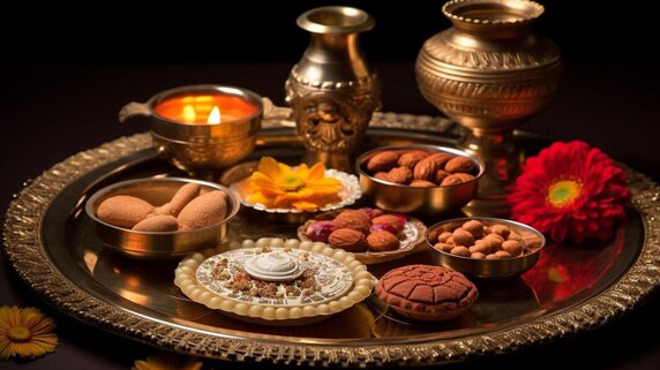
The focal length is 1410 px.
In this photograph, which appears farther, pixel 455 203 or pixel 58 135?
pixel 58 135

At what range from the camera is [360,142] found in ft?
7.52

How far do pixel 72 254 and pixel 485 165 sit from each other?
2.14 feet

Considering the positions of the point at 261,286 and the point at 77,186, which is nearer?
the point at 261,286

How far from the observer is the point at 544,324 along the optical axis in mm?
1783

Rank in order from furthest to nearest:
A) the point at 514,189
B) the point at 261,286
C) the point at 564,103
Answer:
the point at 564,103 → the point at 514,189 → the point at 261,286

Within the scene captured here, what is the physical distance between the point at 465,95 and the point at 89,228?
604 millimetres

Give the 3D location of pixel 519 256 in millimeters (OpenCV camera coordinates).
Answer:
(254, 96, 1891)

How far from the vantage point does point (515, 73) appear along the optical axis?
2137 mm

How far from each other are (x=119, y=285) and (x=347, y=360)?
1.29 ft

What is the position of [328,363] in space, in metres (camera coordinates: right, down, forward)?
(0.00, 0.21, 1.68)

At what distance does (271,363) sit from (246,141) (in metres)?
0.63

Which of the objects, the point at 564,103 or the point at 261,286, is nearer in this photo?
the point at 261,286

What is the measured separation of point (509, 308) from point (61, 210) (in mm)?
713

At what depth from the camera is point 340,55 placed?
2201 millimetres

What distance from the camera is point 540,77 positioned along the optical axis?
216 centimetres

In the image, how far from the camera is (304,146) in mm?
2438

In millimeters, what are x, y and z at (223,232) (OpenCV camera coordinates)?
(-149, 66, 1971)

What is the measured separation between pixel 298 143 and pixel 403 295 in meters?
0.72

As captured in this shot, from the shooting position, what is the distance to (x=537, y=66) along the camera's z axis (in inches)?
84.7

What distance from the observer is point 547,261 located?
203 cm

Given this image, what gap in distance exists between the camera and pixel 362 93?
2217 millimetres

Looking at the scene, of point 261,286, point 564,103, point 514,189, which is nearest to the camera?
point 261,286
